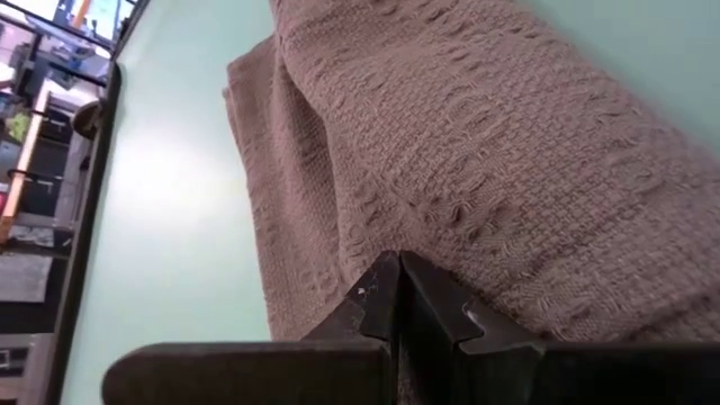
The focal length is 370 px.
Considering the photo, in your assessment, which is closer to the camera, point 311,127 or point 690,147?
point 690,147

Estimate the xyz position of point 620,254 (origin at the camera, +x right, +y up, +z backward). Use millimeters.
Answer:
(54, -10, -76)

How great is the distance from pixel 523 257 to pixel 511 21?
71 millimetres

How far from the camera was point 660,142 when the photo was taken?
79mm

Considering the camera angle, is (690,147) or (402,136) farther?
(402,136)

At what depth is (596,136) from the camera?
8.5cm

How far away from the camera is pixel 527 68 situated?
100 millimetres

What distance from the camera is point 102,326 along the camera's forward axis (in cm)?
34.5

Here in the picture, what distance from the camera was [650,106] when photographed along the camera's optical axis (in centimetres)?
8.2

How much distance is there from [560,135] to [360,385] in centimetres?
7.9

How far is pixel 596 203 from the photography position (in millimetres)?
80

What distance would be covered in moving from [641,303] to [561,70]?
0.060m

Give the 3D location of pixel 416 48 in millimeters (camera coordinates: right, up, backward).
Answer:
(18, 53, -124)

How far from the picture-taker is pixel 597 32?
93mm

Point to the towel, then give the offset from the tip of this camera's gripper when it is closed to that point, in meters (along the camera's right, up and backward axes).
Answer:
(451,214), offset (0.013, 0.017, 0.014)

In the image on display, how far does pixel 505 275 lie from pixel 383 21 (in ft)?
0.337

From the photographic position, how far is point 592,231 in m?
0.079
